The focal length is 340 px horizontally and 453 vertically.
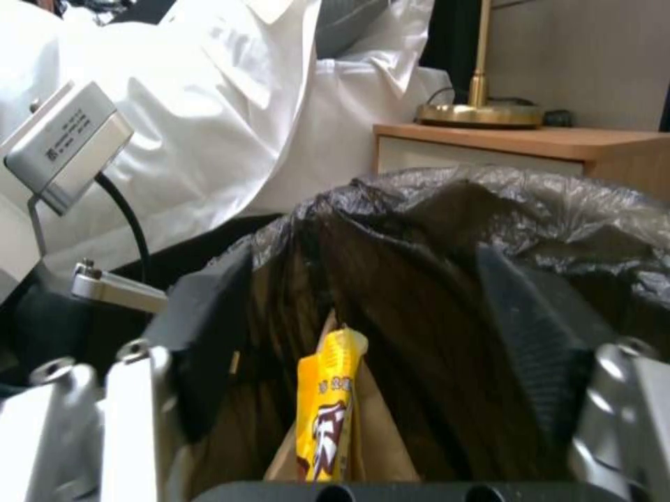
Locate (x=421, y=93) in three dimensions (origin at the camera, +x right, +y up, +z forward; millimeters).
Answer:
(178, 242, 694)

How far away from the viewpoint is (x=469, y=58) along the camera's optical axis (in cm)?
77.4

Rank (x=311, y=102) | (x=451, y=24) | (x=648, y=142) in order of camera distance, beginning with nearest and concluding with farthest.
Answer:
(x=648, y=142), (x=311, y=102), (x=451, y=24)

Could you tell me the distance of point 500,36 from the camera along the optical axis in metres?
0.74

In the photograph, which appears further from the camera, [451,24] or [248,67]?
[451,24]

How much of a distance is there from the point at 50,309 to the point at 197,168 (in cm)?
27.0

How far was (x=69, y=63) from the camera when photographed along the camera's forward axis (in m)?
0.38

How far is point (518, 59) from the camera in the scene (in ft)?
2.36

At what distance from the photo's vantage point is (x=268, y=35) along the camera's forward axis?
0.43 m

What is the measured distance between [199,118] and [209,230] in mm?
116

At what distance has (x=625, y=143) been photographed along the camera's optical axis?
1.218 feet

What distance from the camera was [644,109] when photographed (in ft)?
1.84

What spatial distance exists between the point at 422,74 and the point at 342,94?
201mm

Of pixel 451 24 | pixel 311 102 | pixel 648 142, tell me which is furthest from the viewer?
pixel 451 24

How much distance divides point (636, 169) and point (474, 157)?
0.600 ft

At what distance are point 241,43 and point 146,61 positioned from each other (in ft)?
0.38

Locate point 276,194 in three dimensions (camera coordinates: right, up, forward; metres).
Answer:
(-0.094, 0.070, 0.557)

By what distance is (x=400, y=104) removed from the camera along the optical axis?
0.67m

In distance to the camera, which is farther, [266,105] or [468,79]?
[468,79]

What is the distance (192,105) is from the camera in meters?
0.42

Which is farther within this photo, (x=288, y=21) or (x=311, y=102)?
(x=311, y=102)

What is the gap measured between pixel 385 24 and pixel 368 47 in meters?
0.05

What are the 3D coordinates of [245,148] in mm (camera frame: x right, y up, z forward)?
(-118, 102, 451)
